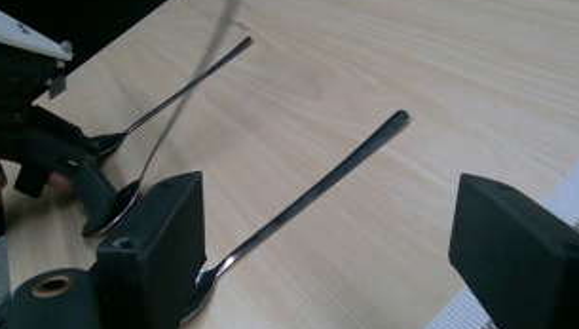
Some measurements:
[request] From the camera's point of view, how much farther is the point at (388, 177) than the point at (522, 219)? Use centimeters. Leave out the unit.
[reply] 13.1
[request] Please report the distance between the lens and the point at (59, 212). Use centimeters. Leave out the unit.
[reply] 31.0
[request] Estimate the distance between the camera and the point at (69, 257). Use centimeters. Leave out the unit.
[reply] 27.0
